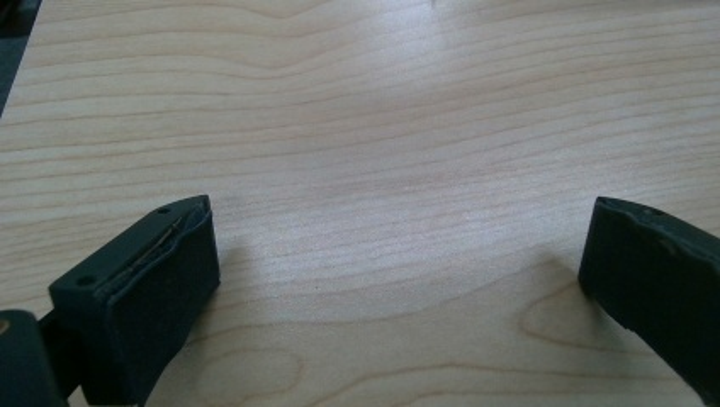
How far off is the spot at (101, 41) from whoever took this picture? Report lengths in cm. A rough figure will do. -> The depth of the spot at (101, 41) is 13 cm.
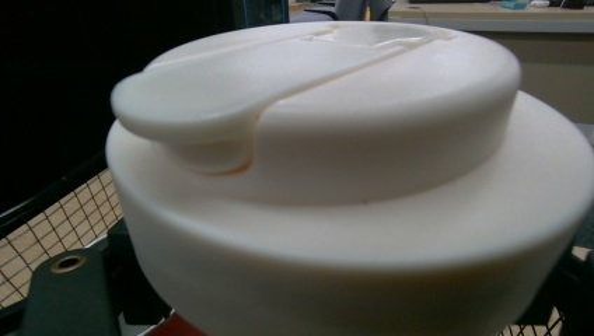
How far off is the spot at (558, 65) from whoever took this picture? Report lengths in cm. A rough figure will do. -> The depth of the spot at (558, 65) is 117 cm.
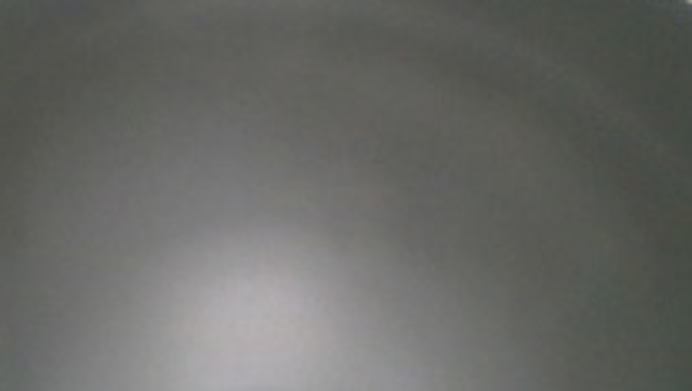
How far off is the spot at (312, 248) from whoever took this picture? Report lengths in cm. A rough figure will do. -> The depth of the spot at (312, 248) is 16 cm.
